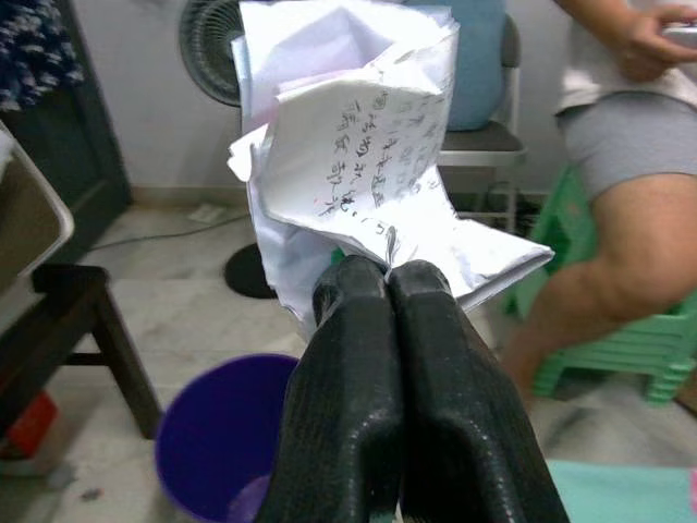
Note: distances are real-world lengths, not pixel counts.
How far off is point (x=370, y=169) from point (x=316, y=100)?
2.5 cm
Is point (x=316, y=100) further away from the camera than point (x=204, y=38)? Return a boolean.
False
Quick one: depth of point (x=282, y=136)?
9.7 cm
How much farther from the camera is point (x=134, y=497) than point (x=586, y=312)?
17.2 cm
Find the depth of point (x=312, y=57).
10.4 cm
How far into the scene is point (x=370, y=169), counting from the camera?
11.7 cm
